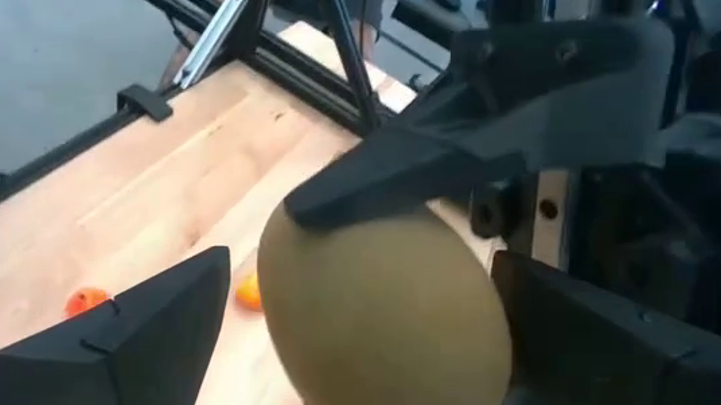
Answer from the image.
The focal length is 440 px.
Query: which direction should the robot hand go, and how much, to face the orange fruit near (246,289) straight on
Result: 8.4 cm to the left; 16.3 cm down
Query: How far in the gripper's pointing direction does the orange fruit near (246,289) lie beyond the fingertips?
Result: roughly 23.5 cm
